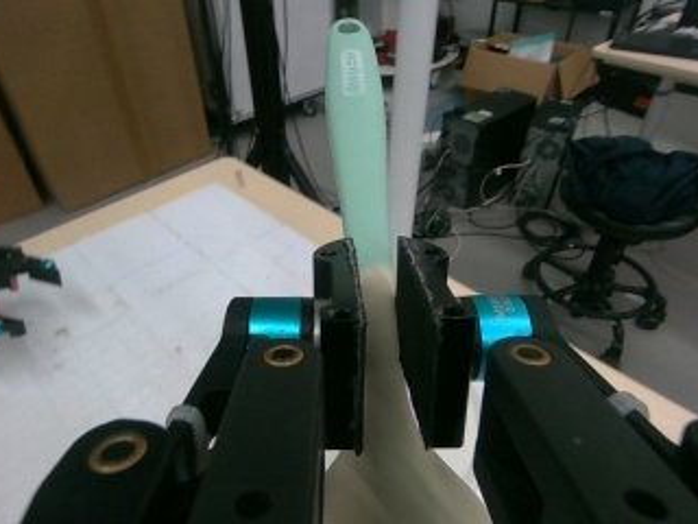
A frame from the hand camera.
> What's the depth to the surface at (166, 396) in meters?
~0.491 m
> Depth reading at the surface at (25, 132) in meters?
~1.692 m
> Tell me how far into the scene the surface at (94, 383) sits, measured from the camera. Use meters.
~0.504 m
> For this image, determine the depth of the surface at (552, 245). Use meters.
~1.579 m
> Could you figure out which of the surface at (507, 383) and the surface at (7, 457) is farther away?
the surface at (7, 457)
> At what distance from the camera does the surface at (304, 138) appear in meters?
~2.450 m
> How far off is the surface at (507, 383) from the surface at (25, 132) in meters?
~2.098 m
